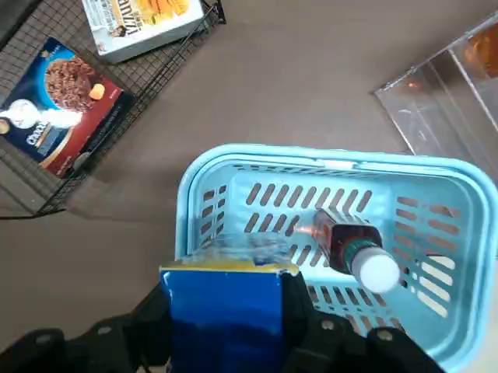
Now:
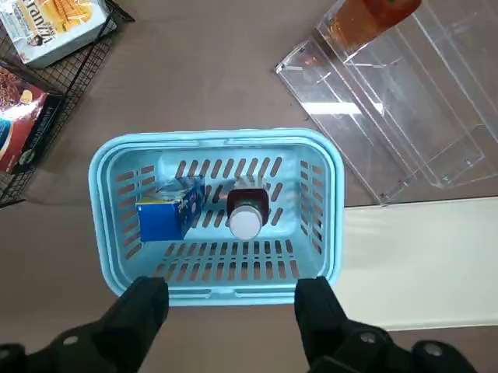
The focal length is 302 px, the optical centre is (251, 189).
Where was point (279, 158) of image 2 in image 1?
[369, 192]
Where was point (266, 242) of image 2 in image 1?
[348, 290]
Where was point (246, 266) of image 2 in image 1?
hidden
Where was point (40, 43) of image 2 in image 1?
[122, 34]
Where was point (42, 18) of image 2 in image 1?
[130, 7]
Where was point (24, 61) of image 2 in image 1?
[100, 53]
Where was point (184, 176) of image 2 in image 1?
[256, 201]
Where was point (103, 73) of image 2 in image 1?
[181, 75]
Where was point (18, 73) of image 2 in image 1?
[90, 65]
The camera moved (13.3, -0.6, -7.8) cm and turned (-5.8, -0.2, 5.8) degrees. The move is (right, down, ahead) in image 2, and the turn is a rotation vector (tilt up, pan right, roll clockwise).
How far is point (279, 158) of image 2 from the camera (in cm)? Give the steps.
Same point in image 1: (369, 192)
Lens distortion: small
With the camera's turn undone = (369, 192) rotated by (5.8, 0.2, -5.8) degrees = (369, 149)
Disparity in x = 369 - 279 = 90 px
Pixels from centre = 369 - 251 = 118 px
Depth = (focal length × move right - pixels from centre × move ahead) / disparity = (302 × 13.3 - 118 × (-7.8)) / 90 = (4016.6 - (-920.4)) / 90 = 4937 / 90 = 54.9 cm
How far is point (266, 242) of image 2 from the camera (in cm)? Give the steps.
Same point in image 1: (348, 290)
Lens distortion: small
With the camera's turn undone = (348, 290) rotated by (5.8, 0.2, -5.8) degrees = (355, 247)
Disparity in x = 355 - 266 = 89 px
Pixels from centre = 355 - 251 = 104 px
Depth = (focal length × move right - pixels from centre × move ahead) / disparity = (302 × 13.3 - 104 × (-7.8)) / 89 = (4016.6 - (-811.2)) / 89 = 4827.8 / 89 = 54.2 cm
